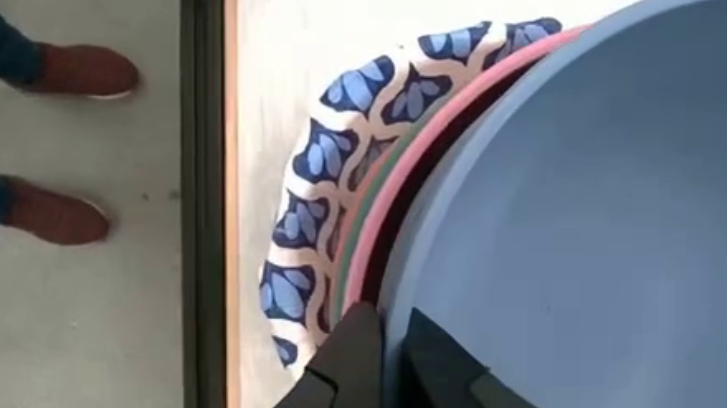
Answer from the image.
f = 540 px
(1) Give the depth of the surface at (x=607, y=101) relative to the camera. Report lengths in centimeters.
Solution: 13.2 centimeters.
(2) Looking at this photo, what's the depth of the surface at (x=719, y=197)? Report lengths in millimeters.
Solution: It's 151 millimeters away.
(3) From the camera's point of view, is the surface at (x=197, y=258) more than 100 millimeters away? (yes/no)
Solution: Yes.
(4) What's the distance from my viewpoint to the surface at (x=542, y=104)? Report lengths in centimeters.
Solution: 12.5 centimeters from the camera.
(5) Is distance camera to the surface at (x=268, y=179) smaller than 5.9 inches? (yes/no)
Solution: No.
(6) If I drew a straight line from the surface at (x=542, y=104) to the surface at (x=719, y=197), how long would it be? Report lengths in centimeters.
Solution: Approximately 6.5 centimeters.
